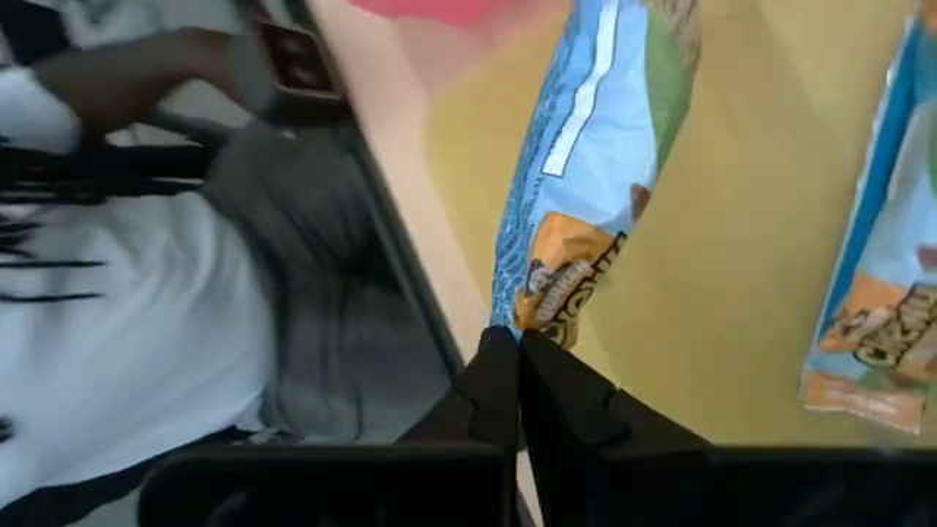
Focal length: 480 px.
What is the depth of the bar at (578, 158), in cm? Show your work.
Actual size ~ 3.2 cm
Endpoints: (524, 140), (653, 184)
Apparent size = sqrt((653 - 524)**2 + (184 - 140)**2) = 136 px
Depth = focal length * actual size / apparent size = 480 * 3.2 / 136 = 11.3 cm
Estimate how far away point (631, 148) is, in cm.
10.8
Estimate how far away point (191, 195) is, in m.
0.709
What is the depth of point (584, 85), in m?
0.110
